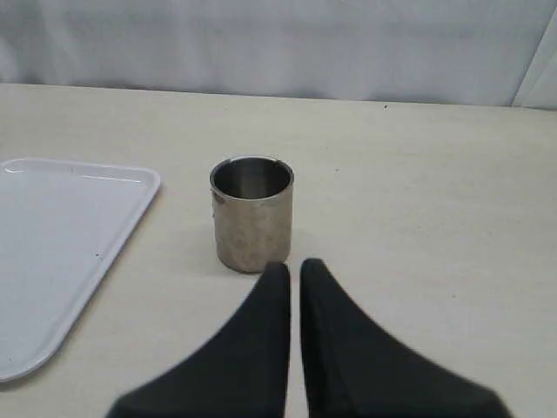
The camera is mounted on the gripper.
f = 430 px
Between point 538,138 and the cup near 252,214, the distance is 0.485 m.
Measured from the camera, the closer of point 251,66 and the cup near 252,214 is the cup near 252,214.
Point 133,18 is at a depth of 0.666 m.
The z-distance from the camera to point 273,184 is 0.386 m.
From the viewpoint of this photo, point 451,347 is 0.321 m away.
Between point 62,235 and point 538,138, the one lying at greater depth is point 538,138.
